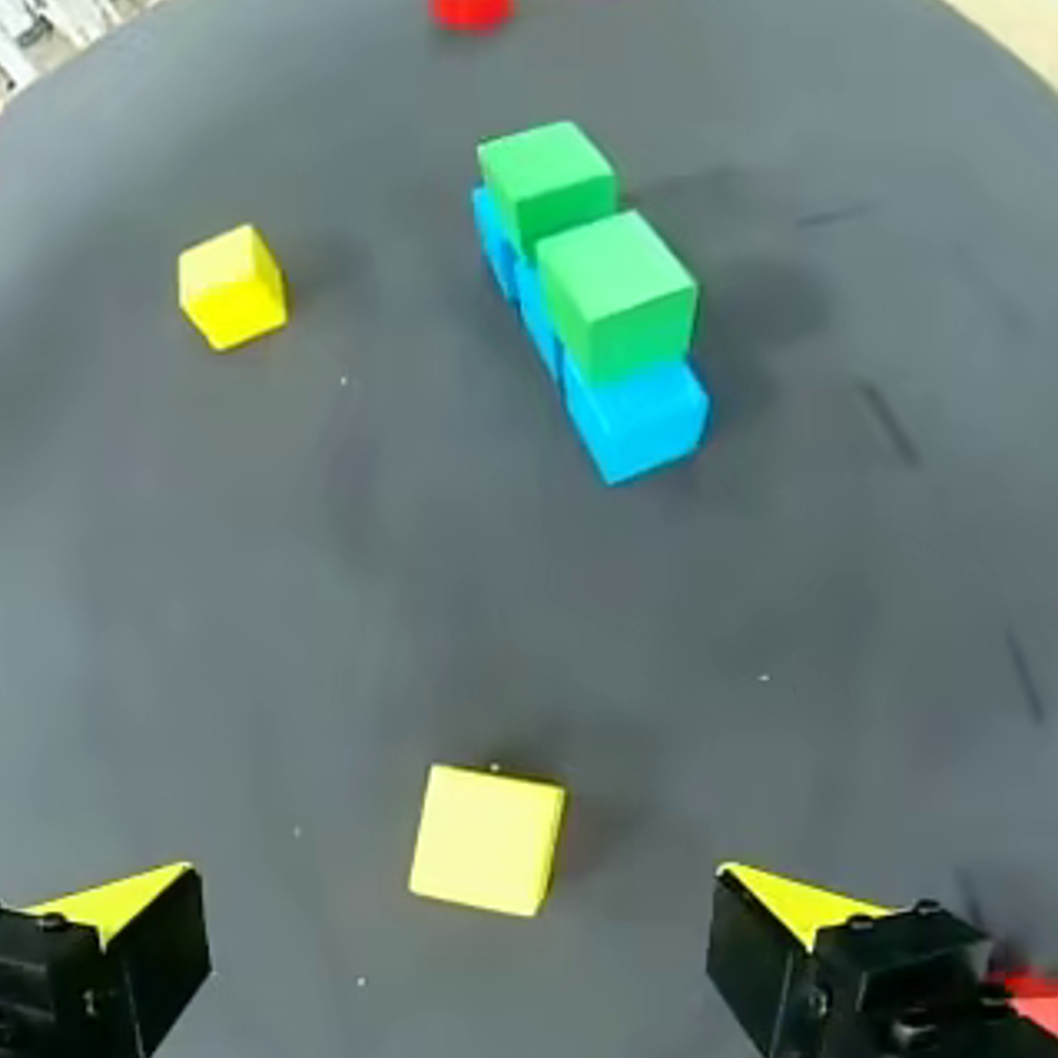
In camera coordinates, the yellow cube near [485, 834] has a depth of 15 centimetres.
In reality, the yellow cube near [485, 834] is 3 centimetres wide.
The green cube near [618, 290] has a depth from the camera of 15 centimetres.
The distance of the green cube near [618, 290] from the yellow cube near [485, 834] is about 13 centimetres.
